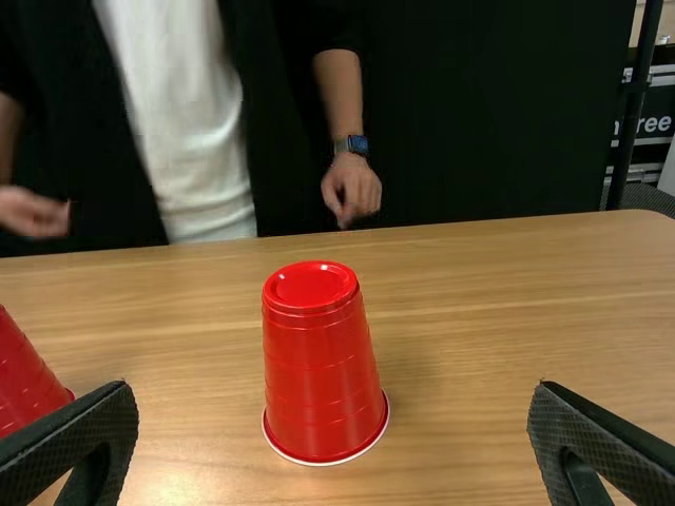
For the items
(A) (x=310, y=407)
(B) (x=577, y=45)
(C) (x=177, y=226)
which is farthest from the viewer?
(B) (x=577, y=45)

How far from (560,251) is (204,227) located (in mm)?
513

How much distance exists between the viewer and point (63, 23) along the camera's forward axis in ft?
1.792

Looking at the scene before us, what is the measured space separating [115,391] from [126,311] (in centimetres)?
43.3

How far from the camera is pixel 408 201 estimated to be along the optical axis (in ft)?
2.810

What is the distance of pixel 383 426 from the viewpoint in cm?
29.3

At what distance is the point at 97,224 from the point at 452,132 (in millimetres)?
662

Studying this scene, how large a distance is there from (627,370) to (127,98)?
0.658 meters

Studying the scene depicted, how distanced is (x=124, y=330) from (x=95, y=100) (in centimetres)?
36.1

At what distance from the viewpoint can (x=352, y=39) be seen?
62.8 cm

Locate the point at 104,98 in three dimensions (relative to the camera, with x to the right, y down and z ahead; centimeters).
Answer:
(-32.7, -22.7, 58.7)

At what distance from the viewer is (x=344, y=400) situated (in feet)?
0.857

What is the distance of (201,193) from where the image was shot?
63.2 cm

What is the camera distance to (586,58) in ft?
2.472

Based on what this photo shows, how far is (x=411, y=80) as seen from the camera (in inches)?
29.92

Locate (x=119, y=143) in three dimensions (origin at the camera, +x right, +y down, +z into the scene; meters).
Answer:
(-0.318, -0.168, 0.613)

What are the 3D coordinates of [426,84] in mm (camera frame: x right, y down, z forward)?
(180, -319, 764)

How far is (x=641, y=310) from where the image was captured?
15.18 inches

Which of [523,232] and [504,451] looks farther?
[523,232]

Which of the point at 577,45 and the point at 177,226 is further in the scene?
the point at 577,45

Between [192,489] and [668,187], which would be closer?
[192,489]

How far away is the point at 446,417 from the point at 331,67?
527mm

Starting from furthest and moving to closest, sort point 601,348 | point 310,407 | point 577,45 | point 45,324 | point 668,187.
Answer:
1. point 668,187
2. point 577,45
3. point 45,324
4. point 601,348
5. point 310,407
